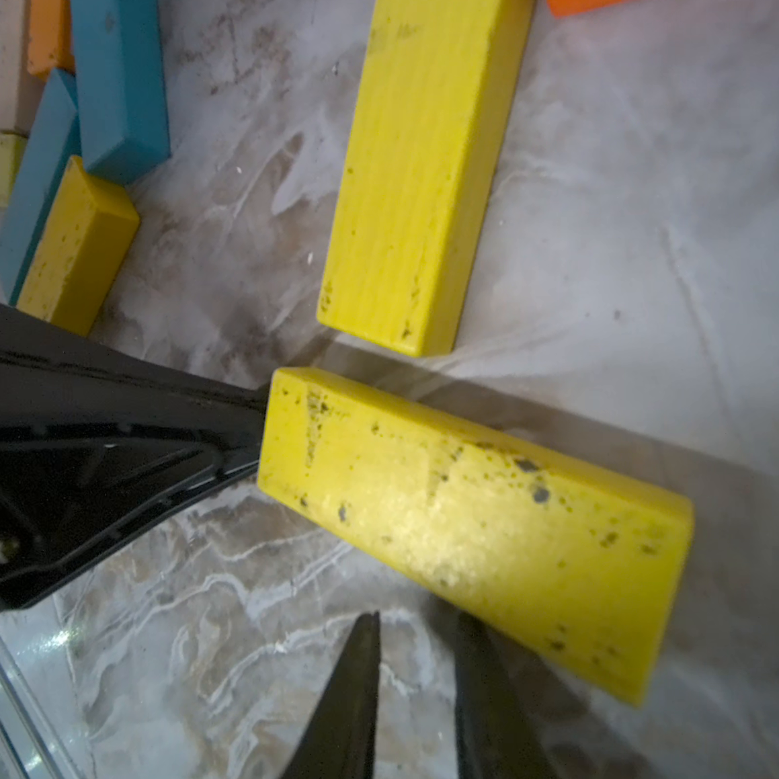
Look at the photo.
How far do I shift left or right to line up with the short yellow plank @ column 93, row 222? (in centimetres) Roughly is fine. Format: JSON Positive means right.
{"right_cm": -11}
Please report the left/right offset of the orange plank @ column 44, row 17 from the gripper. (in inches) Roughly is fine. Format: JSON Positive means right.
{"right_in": -6}
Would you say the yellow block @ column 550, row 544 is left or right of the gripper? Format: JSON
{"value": "right"}
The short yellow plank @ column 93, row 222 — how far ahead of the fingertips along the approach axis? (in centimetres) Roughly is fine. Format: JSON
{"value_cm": 10}
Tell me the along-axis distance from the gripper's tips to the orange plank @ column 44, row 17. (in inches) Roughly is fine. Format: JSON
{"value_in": 6}
